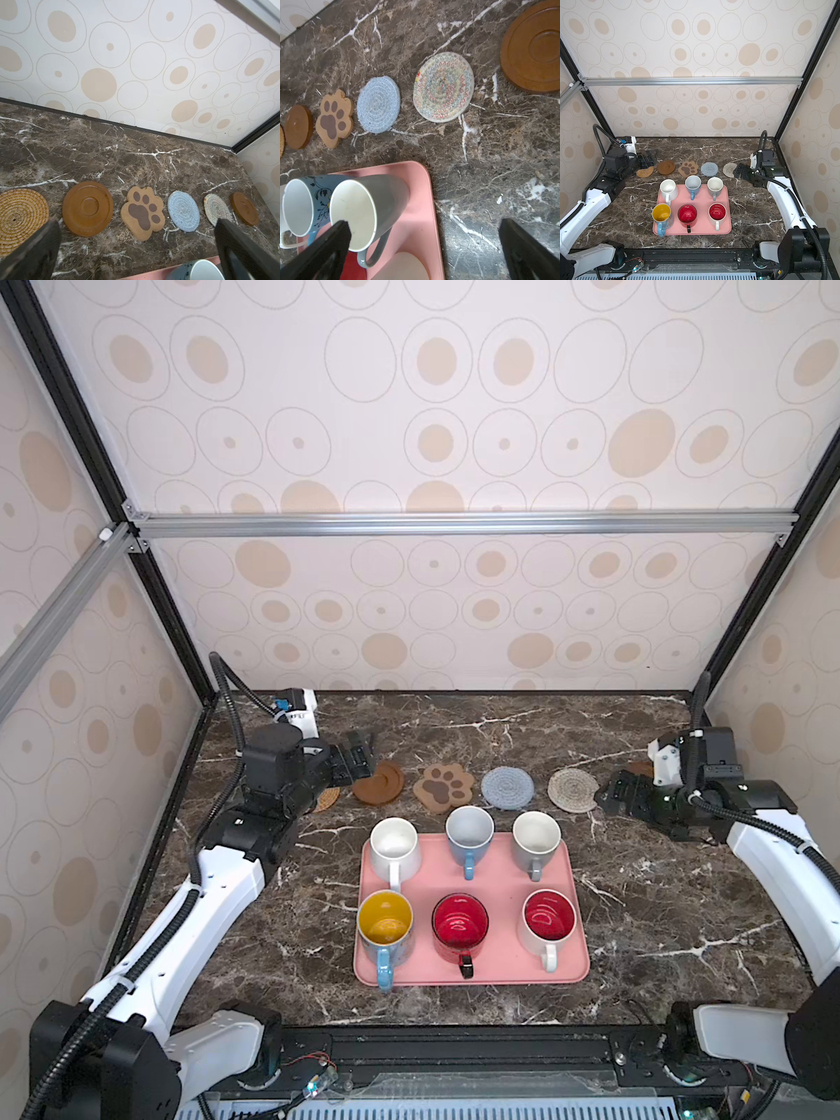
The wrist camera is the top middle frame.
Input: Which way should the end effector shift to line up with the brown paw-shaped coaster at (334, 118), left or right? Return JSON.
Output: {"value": "left"}
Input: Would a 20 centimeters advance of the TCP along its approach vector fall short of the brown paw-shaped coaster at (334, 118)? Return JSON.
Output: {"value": true}
